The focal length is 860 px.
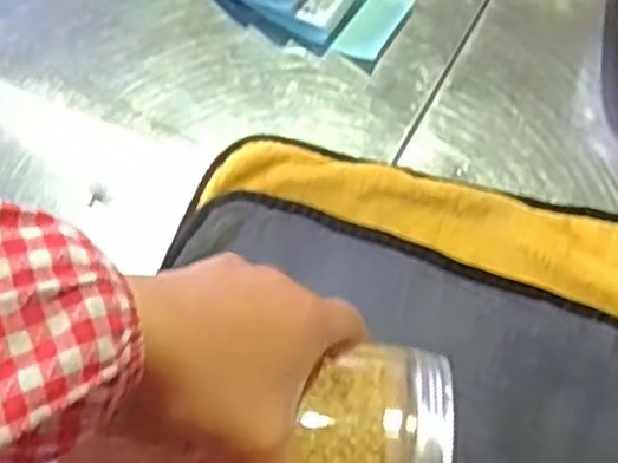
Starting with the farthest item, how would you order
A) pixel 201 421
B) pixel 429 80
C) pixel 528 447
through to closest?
pixel 429 80 → pixel 528 447 → pixel 201 421

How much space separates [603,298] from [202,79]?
0.868 ft

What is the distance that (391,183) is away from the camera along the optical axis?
0.490 metres

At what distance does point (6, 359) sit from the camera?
0.817 ft

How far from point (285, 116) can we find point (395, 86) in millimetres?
75

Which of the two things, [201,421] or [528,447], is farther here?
[528,447]

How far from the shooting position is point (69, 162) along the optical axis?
0.495 meters

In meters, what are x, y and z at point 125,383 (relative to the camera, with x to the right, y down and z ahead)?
(-0.060, 0.049, 0.277)

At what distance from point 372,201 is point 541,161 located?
116 millimetres

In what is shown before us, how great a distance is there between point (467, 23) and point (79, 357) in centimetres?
40.4

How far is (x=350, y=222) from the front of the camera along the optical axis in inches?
19.15

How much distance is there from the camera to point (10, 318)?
0.253 metres

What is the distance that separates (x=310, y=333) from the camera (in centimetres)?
33.7

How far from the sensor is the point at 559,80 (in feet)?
1.837

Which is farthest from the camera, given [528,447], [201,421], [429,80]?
[429,80]

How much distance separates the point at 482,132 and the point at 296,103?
0.382 feet

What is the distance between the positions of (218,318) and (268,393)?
0.108 ft

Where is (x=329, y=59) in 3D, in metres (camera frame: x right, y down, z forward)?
(0.012, -0.111, 0.551)

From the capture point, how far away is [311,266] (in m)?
0.468

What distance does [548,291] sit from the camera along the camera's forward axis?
1.550ft

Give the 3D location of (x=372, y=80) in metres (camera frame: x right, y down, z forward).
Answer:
(0.039, -0.096, 0.546)

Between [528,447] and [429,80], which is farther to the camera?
[429,80]
